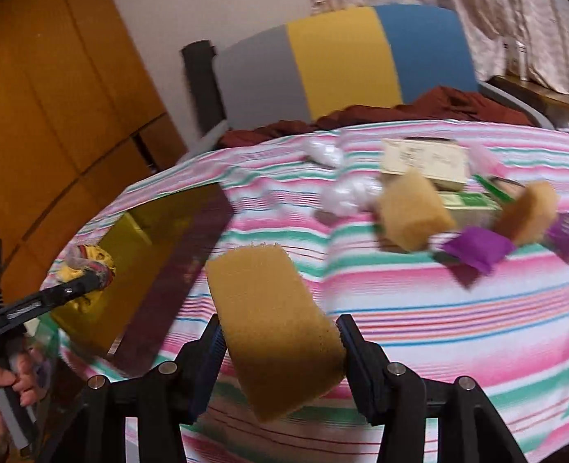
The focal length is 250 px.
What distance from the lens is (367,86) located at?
836mm

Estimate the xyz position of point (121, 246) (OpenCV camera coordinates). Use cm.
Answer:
(-33.5, 2.5, 44.2)

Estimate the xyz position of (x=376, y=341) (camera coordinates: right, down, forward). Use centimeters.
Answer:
(6.8, 7.9, 16.4)

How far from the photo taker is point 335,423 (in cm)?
13.0

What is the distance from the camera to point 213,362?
0.083 metres

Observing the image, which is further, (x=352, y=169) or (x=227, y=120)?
(x=227, y=120)

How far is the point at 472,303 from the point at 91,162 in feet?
4.193

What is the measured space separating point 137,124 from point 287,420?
1.451m

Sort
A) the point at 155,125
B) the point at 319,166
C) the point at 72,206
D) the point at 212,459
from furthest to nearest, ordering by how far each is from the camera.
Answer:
the point at 155,125 → the point at 72,206 → the point at 319,166 → the point at 212,459

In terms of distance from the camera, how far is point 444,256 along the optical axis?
0.643 ft

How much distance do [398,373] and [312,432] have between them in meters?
0.109

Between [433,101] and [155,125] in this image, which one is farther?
[155,125]

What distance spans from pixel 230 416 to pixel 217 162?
49.7 centimetres

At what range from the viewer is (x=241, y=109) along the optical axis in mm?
1029

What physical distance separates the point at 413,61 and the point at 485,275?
960 millimetres

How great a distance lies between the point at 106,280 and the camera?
0.703ft

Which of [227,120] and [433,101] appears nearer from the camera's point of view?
[433,101]

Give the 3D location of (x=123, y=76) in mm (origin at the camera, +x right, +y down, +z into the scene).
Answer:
(-870, -881, 985)

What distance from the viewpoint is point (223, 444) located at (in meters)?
0.139

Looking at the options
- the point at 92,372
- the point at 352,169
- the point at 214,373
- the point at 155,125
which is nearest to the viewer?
the point at 214,373

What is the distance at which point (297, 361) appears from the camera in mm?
91

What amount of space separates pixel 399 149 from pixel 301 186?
15.2 cm

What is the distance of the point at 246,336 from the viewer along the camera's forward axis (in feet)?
0.317
